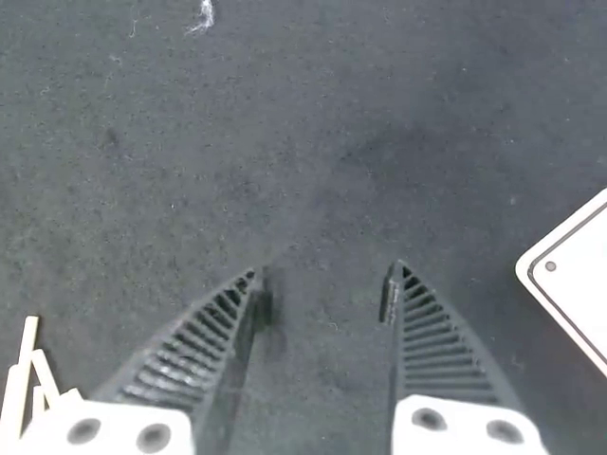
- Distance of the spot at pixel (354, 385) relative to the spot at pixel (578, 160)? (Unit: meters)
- ~0.147m
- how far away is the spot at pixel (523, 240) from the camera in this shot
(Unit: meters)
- ~0.198m
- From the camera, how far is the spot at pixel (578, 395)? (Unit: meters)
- ~0.186m
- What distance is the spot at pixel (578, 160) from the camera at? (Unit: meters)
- ~0.199m
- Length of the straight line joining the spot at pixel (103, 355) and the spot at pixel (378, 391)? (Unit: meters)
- ~0.140m
